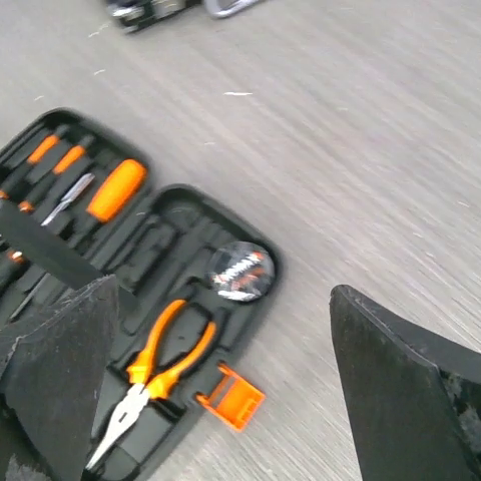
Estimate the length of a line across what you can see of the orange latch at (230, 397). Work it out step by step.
Physical size ≈ 3.7 cm
Edges: (217, 416), (244, 379)
Size in pixels = √((244 − 217)² + (416 − 379)²) = 46 px
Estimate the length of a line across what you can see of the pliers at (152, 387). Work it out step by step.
Physical size ≈ 4.0 cm
Edges: (127, 369), (167, 397)
Size in pixels = √((167 − 127)² + (397 − 369)²) = 49 px
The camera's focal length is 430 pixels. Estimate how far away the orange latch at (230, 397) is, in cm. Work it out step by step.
Depth = focal length × physical size ÷ size in pixels = 430 × 3.7 ÷ 46 = 34.6 cm
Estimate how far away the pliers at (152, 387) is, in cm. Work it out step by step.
Depth = focal length × physical size ÷ size in pixels = 430 × 4.0 ÷ 49 = 35.1 cm
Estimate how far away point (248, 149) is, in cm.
44.6
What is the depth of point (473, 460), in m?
0.064
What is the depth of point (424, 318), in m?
0.384
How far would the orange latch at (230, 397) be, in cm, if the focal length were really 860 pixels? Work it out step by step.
Depth = focal length × physical size ÷ size in pixels = 860 × 3.7 ÷ 46 = 69.2 cm
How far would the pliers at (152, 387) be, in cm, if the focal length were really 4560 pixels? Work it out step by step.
Depth = focal length × physical size ÷ size in pixels = 4560 × 4.0 ÷ 49 = 372.2 cm
